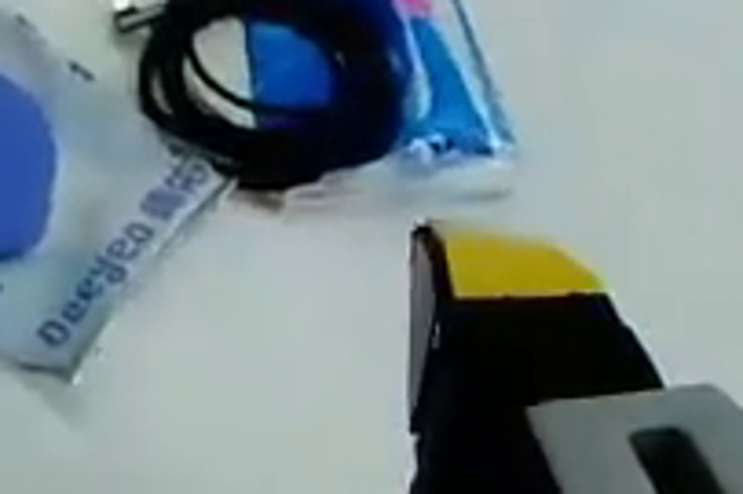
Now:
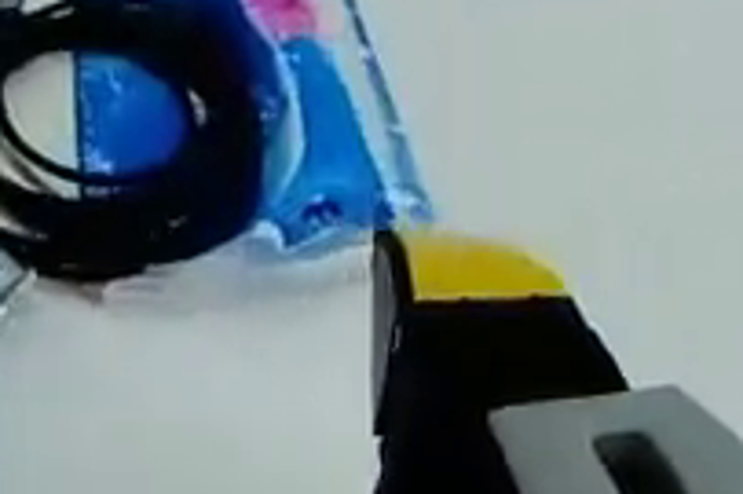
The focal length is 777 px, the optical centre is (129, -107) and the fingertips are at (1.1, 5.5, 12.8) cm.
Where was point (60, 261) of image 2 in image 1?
[244, 175]
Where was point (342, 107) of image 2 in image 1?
[453, 73]
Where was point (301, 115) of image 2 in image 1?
[425, 74]
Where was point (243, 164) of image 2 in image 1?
[384, 106]
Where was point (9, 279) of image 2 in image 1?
[215, 185]
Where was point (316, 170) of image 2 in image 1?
[439, 115]
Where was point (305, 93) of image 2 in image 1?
[426, 59]
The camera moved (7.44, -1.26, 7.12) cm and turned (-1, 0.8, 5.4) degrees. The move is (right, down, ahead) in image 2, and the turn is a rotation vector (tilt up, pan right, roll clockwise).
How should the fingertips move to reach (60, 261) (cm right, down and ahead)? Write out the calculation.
Match in image 1: (244, 175)
Lens distortion: too large to triangulate
Estimated depth ≈ 21.6 cm
Right of the camera ≈ -2.1 cm
Down from the camera ≈ 11.2 cm
From the fingertips = (right, down, depth) - fingertips = (-2.1, 11.2, 21.6) - (1.1, 5.5, 12.8) = (-3.2, 5.7, 8.8) cm
If I closed now, would that point be between the fingertips? no
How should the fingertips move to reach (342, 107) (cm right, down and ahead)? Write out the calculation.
Match in image 1: (453, 73)
Lens distortion: too large to triangulate
Estimated depth ≈ 25.0 cm
Right of the camera ≈ 7.2 cm
Down from the camera ≈ 7.3 cm
From the fingertips = (right, down, depth) - fingertips = (7.2, 7.3, 25.0) - (1.1, 5.5, 12.8) = (6.1, 1.8, 12.2) cm
If I closed now, would that point be between the fingertips? no
